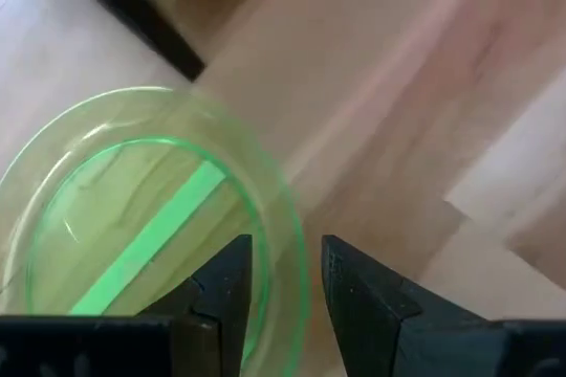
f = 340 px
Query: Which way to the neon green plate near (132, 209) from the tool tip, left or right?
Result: left
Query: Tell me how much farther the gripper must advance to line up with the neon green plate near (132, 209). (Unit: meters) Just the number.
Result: 0.055
